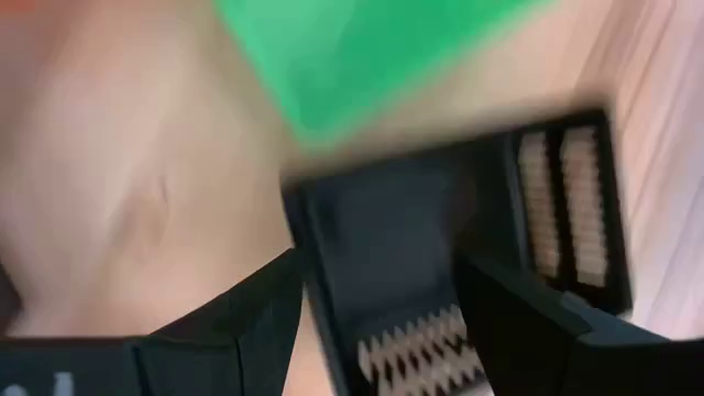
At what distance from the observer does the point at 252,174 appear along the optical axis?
0.546 ft

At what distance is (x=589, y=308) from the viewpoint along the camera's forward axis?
2.68 inches

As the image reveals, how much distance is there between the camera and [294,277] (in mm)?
90

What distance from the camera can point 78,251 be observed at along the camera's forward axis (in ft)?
0.486

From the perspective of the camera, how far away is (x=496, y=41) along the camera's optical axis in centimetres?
19.9

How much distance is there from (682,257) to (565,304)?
299mm

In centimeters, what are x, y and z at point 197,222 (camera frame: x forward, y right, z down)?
(16.2, -6.9, 1.1)

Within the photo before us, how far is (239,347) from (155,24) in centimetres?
14.5

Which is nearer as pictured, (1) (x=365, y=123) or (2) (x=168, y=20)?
(2) (x=168, y=20)

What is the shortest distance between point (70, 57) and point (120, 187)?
0.176 ft

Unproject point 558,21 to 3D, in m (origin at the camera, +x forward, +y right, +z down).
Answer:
(0.210, 0.124, -0.106)

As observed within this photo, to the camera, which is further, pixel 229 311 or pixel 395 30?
pixel 395 30

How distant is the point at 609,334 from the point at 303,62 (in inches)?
6.04

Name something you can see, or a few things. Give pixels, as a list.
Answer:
- black basket (385, 221)

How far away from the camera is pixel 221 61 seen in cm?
15.6

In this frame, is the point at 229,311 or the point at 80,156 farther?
the point at 80,156

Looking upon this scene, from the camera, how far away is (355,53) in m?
0.174

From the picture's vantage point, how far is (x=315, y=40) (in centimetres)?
16.7
